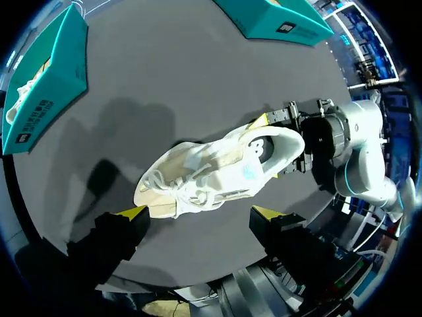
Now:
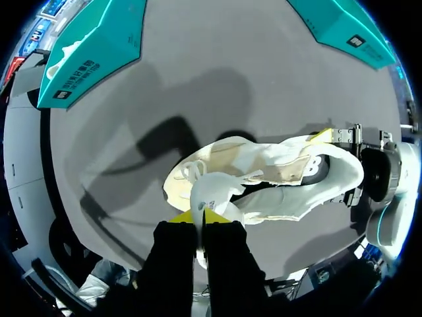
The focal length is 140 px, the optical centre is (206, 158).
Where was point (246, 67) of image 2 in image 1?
[181, 79]
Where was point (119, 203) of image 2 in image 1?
hidden
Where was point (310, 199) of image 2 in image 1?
[263, 175]
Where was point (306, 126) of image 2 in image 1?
[244, 116]
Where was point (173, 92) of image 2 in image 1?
[121, 116]
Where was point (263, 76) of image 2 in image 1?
[197, 84]
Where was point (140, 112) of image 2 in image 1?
[97, 141]
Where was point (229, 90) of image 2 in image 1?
[169, 104]
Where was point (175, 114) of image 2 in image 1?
[128, 136]
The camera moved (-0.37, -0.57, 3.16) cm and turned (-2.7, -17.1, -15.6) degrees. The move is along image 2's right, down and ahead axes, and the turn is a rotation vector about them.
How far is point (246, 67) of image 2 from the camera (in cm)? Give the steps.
Same point in image 1: (181, 79)
Lens distortion: too large to triangulate
Estimated depth ≈ 19.9 cm
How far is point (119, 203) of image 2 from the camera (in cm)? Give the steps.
Same point in image 1: hidden, so can't triangulate
Estimated depth ≈ 28.5 cm
